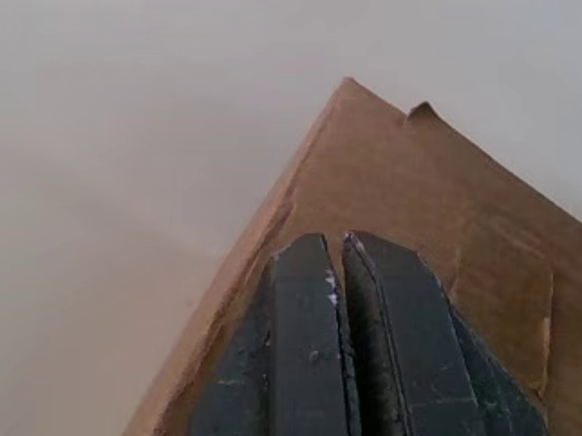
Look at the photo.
Of point <429, 306> and point <447, 187>, the camera is closer to point <429, 306>.
Of point <304, 375> and point <499, 301>, the camera is closer to point <304, 375>.
Of point <67, 210> and point <411, 431>, the camera is closer to point <411, 431>.
Seen from the camera, point <485, 183> lies at a depth of 15.1 cm.
In the real scene, point <304, 375> and point <411, 431> are separated by 1.1 cm, point to point.
The Euclidean distance from point <67, 210> to point <499, 301> measures 10.5 cm.
